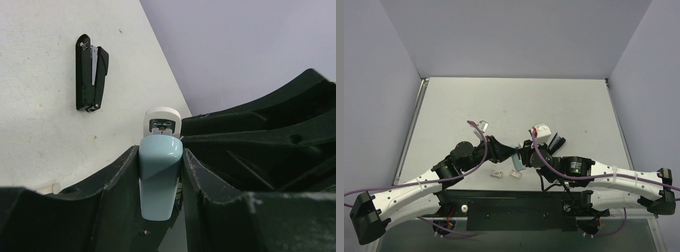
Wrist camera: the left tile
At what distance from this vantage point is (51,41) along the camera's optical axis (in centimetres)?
36.4

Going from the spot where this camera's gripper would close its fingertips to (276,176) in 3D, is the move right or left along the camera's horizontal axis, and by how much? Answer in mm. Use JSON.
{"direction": "right", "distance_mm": 86}

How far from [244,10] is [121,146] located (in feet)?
1.725

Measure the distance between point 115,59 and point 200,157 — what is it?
40.8cm

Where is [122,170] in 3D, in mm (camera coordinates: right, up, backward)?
(-21, -20, -100)

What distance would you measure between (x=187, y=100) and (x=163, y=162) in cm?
66.7

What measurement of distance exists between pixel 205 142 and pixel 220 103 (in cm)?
61.1

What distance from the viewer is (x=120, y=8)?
0.569 metres

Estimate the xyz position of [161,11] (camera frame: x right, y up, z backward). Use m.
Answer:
(-0.017, 0.391, -0.688)

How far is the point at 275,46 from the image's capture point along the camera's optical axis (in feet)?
1.964

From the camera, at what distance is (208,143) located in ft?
0.491

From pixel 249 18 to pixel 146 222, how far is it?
2.010ft

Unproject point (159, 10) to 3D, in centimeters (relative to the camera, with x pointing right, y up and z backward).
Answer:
(-2.5, 39.6, -69.0)

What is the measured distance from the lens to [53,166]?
307 millimetres

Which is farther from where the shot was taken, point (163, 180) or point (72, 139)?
point (72, 139)

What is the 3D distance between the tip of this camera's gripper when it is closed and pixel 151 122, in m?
0.024

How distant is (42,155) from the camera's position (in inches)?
11.76

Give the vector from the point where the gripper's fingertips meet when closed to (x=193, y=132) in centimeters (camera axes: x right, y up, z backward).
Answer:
(2.8, 1.4, -2.9)

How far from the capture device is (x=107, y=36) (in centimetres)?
49.1

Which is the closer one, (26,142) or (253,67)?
(26,142)

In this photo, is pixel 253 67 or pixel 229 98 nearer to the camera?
pixel 253 67

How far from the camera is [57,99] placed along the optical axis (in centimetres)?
34.2

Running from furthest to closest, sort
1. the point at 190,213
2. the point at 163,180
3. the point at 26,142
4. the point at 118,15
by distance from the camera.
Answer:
the point at 118,15
the point at 26,142
the point at 163,180
the point at 190,213

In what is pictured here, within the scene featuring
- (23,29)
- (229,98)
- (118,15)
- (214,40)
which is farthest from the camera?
(229,98)

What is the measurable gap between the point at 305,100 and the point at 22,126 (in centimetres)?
33.8

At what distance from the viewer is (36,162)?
290 mm

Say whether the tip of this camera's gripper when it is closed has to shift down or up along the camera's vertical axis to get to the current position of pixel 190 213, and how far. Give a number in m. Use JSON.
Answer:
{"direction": "down", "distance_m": 0.018}
